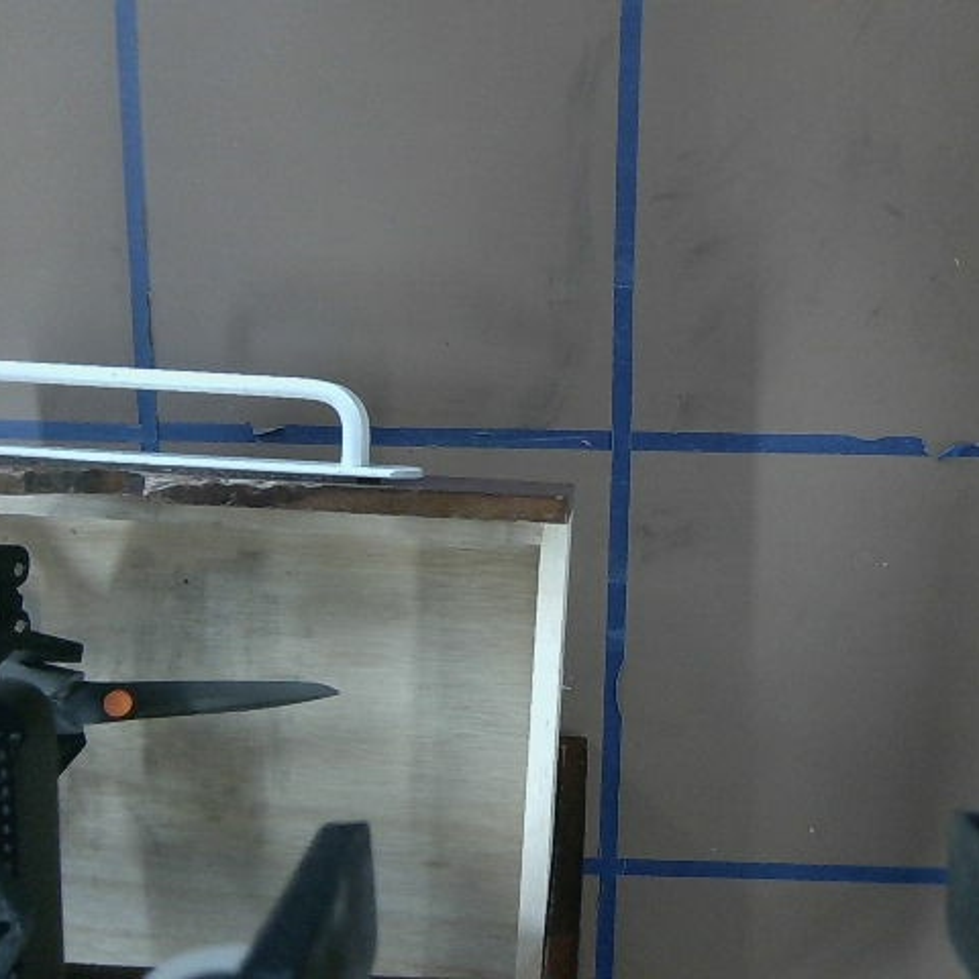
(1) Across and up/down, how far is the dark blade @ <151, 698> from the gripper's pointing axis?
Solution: 6.8in to the left / 1.4in down.
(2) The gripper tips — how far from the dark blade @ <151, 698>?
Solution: 10.1in.
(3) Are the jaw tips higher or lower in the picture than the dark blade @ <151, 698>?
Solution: Lower.
